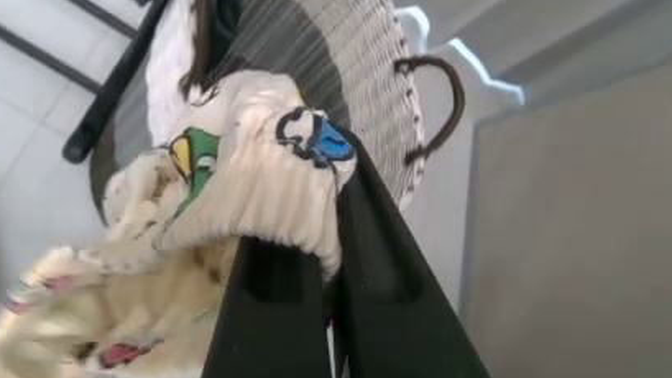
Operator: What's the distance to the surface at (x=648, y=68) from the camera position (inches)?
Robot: 49 in
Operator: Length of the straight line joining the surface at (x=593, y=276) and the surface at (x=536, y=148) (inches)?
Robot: 14 in
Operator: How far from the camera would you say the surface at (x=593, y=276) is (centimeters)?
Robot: 107 cm
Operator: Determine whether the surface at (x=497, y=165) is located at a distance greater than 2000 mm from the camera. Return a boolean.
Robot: false
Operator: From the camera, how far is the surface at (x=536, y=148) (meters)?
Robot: 1.33 m
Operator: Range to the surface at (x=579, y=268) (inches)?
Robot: 43 in
